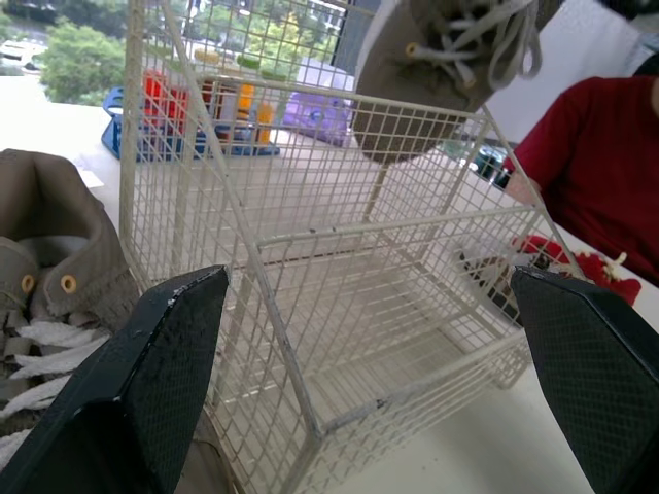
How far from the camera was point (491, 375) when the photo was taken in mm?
321

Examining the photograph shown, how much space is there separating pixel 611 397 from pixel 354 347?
0.842 feet

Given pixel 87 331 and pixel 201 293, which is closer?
pixel 201 293

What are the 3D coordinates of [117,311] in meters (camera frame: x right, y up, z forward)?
(-0.105, -0.032, 0.197)

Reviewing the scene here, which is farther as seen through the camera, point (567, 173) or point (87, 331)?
point (567, 173)

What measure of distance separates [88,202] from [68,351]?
0.092m

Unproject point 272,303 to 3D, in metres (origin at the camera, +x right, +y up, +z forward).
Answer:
(-0.021, -0.020, 0.146)

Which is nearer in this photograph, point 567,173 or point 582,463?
point 582,463

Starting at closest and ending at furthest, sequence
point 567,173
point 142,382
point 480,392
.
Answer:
1. point 142,382
2. point 480,392
3. point 567,173

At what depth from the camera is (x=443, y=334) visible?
1.180ft

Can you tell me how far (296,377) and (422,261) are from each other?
1.020ft

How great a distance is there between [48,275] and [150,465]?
15.7cm

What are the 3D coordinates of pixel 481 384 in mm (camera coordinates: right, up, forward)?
(117, -108, 315)

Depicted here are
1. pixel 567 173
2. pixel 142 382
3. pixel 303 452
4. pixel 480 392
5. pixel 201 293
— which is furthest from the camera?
pixel 567 173

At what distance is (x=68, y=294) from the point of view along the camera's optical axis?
0.609 feet

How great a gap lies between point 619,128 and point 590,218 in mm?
189

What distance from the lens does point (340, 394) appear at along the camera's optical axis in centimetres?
27.6

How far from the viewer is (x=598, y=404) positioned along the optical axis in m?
0.068

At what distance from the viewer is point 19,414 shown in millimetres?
156

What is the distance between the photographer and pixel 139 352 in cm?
6.0

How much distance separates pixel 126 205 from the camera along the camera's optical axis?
0.915ft

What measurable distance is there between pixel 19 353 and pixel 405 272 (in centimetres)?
32.6

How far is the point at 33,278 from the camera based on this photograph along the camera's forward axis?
0.615 ft
